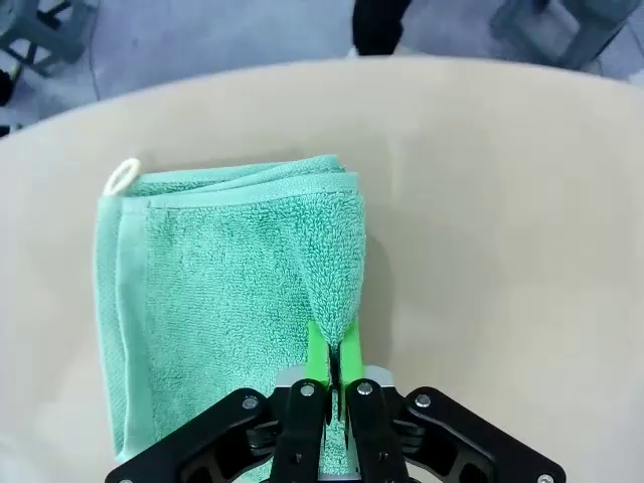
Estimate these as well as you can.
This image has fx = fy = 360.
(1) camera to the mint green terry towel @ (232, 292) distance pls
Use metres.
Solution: 0.156
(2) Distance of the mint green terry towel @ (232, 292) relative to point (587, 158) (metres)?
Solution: 0.215
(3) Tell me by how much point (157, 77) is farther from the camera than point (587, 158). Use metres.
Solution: 1.016
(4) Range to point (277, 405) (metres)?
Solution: 0.103
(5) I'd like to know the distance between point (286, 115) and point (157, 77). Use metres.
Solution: 1.299
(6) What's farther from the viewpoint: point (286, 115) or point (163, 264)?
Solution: point (286, 115)
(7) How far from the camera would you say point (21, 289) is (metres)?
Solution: 0.249
